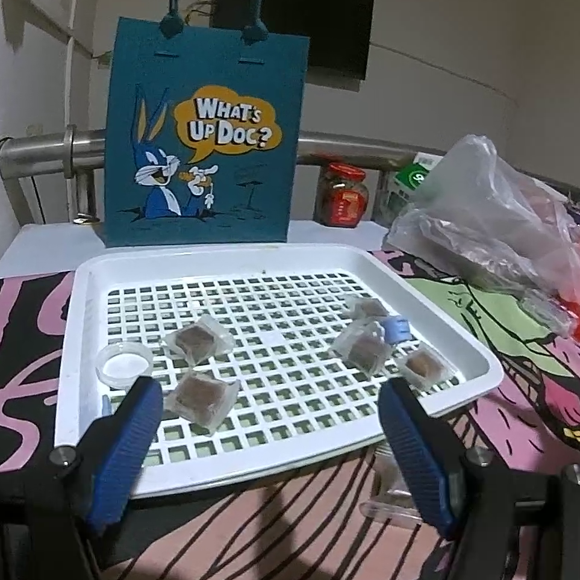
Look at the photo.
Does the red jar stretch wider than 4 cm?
yes
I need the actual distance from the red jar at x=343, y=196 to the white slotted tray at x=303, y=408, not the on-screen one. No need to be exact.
43 cm
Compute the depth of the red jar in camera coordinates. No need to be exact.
59 cm
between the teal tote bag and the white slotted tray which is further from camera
the teal tote bag
